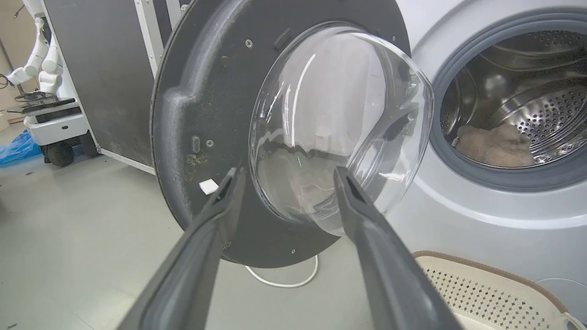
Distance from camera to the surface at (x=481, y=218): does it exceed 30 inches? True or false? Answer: False
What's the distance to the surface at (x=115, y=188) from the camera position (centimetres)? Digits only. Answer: 124.0
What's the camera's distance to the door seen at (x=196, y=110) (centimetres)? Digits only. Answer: 20.8
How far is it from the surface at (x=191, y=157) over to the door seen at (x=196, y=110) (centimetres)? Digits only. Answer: 4.5
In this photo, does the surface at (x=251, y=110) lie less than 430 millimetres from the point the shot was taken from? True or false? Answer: True
